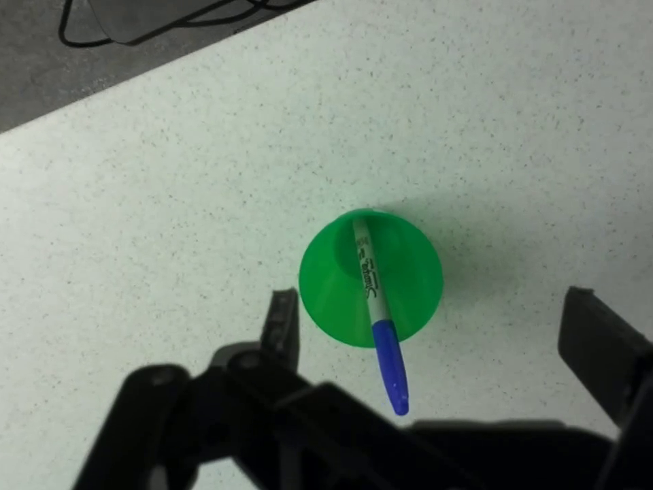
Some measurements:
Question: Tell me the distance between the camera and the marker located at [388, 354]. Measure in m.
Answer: Approximately 0.256 meters.

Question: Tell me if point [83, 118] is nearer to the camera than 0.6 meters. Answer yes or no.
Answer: Yes.

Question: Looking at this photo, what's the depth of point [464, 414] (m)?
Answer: Approximately 0.373 meters.

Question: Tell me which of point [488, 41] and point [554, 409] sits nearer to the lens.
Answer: Point [488, 41].

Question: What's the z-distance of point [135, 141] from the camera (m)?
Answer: Approximately 0.342 meters.

